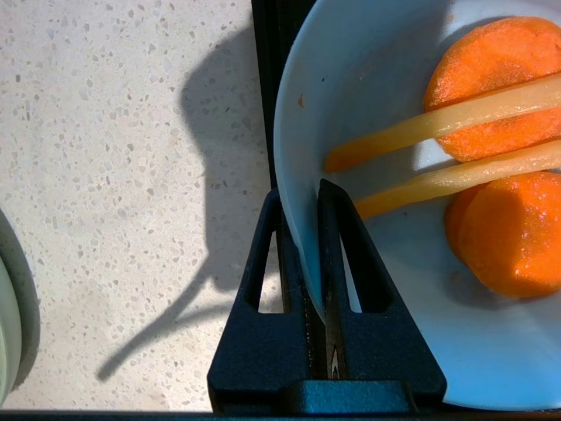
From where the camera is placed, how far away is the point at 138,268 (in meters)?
0.192

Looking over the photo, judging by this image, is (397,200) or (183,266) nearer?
(397,200)

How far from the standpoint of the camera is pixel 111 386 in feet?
0.724

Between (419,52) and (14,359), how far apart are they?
0.816 ft

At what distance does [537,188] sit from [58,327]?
24.5 cm

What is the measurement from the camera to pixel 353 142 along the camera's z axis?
135 millimetres

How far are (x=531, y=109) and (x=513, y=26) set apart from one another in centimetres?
2.6

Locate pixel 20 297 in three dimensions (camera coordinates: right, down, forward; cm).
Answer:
(-15.3, 5.1, 21.8)

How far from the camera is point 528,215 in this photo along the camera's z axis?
0.125 m

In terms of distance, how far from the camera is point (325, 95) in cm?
12.9

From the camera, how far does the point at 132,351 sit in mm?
209

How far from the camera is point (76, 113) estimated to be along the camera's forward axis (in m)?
0.176

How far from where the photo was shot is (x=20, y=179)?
0.639 ft

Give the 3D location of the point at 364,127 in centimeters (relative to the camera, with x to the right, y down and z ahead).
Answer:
(3.1, -3.0, 14.0)

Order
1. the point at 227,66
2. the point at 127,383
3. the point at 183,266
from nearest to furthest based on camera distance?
the point at 227,66
the point at 183,266
the point at 127,383

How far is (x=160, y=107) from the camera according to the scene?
165 mm

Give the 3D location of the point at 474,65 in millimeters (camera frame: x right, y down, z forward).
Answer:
(61, -46, 121)

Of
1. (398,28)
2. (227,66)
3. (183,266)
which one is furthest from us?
(183,266)

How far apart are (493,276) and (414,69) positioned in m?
0.078

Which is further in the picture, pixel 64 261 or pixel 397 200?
pixel 64 261

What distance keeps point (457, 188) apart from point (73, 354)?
0.225m
